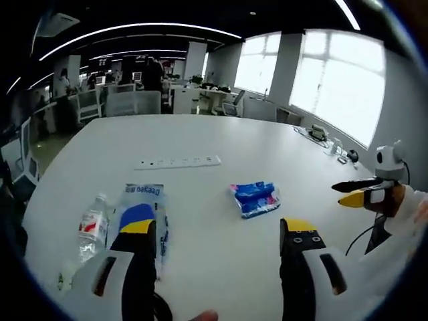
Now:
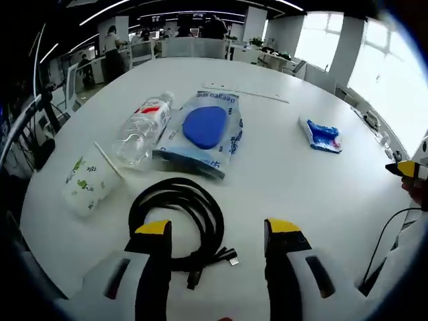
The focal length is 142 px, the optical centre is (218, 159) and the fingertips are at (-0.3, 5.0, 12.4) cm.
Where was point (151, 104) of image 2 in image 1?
[89, 219]
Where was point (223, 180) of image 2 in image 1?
[160, 281]
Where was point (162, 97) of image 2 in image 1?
[96, 203]
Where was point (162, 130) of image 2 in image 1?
[104, 239]
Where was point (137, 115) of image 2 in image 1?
[82, 233]
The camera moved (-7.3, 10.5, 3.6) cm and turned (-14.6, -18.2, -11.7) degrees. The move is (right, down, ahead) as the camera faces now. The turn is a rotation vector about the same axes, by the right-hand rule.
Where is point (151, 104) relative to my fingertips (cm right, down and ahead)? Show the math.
Match in image 1: (89, 219)
Lens distortion: too large to triangulate
Depth ≈ 20.2 cm
Right of the camera ≈ -11.0 cm
Down from the camera ≈ -8.9 cm
From the fingertips = (right, down, depth) - fingertips = (-11.0, -8.9, 20.2) - (-0.3, 5.0, 12.4) = (-10.7, -13.9, 7.8) cm
Between the fingers? no
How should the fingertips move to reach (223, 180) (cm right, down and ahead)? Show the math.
Match in image 1: (160, 281)
Lens distortion: too large to triangulate
Depth ≈ 19.1 cm
Right of the camera ≈ 0.6 cm
Down from the camera ≈ 3.0 cm
From the fingertips = (right, down, depth) - fingertips = (0.6, 3.0, 19.1) - (-0.3, 5.0, 12.4) = (0.9, -2.0, 6.7) cm
Between the fingers? no
